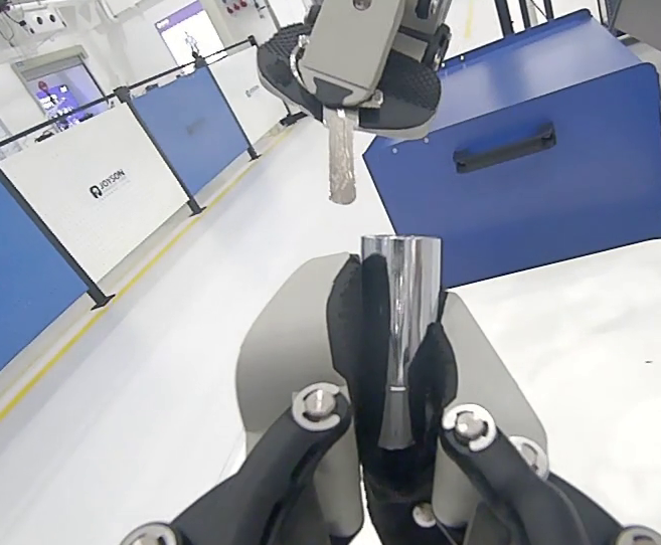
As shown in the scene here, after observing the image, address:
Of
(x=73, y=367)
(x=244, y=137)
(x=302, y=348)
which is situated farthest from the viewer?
(x=244, y=137)

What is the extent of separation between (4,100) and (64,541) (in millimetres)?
5990

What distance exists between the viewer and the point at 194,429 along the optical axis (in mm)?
1798

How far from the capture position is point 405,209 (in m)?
0.752

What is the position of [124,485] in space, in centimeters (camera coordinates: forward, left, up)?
(170.9, 71.5, -73.7)

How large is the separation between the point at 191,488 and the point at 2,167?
8.752ft

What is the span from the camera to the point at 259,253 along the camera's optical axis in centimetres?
304.8

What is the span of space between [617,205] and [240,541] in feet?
2.391

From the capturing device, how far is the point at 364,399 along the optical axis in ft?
0.359

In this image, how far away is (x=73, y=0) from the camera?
6.261 meters

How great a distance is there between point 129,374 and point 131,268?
1.685 m

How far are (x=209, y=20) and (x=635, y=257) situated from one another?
22.881ft

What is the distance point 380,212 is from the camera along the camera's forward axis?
108.46 inches

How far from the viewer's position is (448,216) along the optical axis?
736 mm

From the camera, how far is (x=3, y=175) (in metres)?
3.221

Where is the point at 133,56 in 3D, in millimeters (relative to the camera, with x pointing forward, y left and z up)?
(6773, 2552, 2806)

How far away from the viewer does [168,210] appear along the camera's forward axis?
174.18 inches

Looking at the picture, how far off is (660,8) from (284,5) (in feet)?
16.252

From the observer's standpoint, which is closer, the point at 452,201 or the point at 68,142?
the point at 452,201

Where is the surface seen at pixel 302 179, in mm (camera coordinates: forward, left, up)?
(4102, 224, 762)

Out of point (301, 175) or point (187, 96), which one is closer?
point (301, 175)

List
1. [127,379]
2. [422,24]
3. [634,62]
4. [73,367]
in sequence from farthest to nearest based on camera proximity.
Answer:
[73,367]
[127,379]
[634,62]
[422,24]

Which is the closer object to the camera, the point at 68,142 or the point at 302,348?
the point at 302,348
